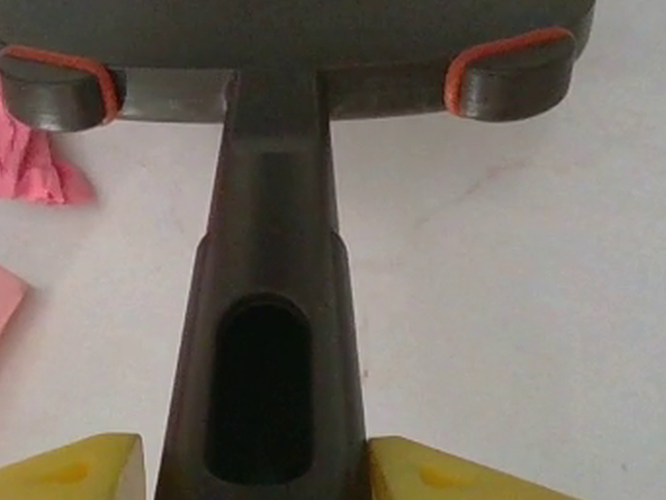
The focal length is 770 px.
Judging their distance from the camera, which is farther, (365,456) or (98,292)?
(98,292)

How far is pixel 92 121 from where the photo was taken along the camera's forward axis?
0.513ft

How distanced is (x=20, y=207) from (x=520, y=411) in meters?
0.19

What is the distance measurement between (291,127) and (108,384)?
0.17 metres

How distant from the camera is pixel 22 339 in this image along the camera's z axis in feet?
0.91

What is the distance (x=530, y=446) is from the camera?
243 mm

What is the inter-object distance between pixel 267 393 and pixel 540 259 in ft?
0.55

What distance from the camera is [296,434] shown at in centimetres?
8.8

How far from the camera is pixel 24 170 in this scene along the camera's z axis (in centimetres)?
26.9

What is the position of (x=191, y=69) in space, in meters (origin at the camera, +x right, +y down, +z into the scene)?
(-0.028, -0.036, 0.148)

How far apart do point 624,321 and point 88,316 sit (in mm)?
178

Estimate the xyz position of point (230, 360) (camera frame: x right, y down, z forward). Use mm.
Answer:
(-13, 14, 95)

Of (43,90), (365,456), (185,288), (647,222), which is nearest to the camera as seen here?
(365,456)

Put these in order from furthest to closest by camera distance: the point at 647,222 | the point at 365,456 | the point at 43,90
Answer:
the point at 647,222, the point at 43,90, the point at 365,456

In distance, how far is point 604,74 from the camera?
24.1cm

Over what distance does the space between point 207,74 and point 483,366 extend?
14.0 centimetres

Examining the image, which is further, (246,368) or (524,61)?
(524,61)

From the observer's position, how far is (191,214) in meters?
0.27

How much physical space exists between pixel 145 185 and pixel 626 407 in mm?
171

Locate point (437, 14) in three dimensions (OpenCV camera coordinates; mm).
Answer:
(21, -49, 158)

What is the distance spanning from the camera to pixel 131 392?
0.882 ft

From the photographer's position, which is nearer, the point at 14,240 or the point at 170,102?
the point at 170,102

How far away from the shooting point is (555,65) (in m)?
0.15
